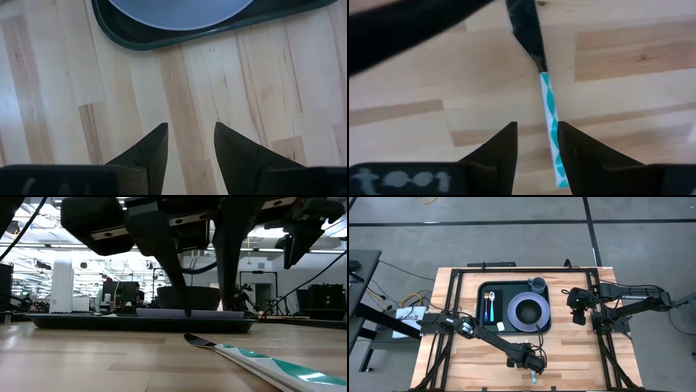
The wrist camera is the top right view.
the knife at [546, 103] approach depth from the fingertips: 38 millimeters
